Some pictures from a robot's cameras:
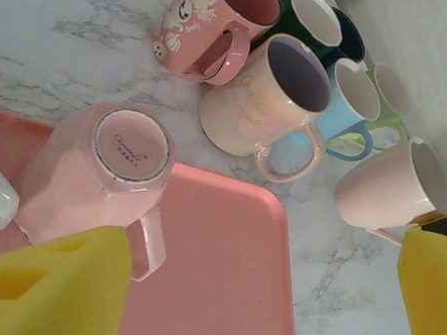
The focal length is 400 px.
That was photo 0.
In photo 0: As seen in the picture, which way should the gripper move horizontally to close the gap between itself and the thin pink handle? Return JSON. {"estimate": "left"}
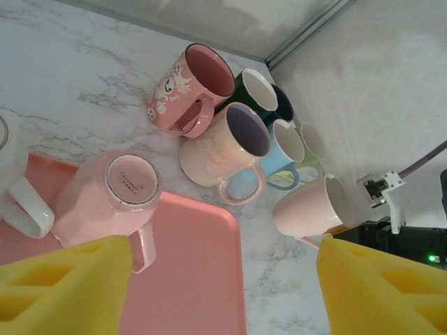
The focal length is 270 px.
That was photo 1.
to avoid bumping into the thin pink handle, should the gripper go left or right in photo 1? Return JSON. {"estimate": "right"}
